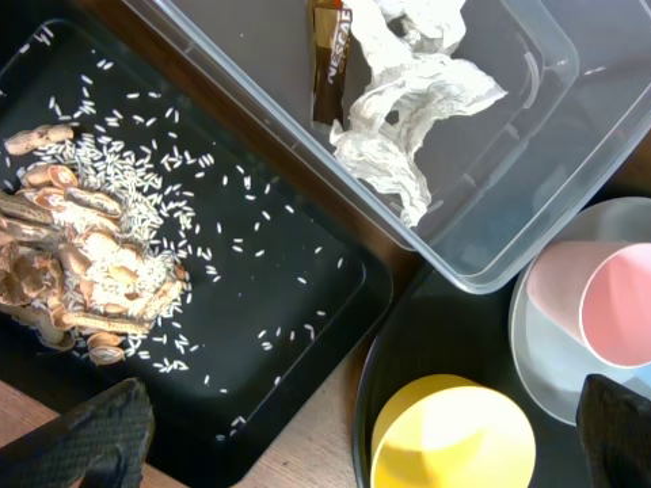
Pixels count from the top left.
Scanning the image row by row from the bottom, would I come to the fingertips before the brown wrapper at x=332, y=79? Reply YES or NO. YES.
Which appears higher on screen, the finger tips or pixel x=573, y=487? The finger tips.
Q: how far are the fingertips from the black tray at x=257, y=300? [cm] 22.1
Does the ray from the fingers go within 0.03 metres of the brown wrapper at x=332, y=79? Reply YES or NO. NO.
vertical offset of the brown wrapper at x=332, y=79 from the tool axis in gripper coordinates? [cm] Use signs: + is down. -4.7
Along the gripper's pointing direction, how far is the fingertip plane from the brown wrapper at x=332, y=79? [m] 0.198
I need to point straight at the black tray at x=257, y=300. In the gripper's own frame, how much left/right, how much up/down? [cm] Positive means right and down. -7.7, 9.5
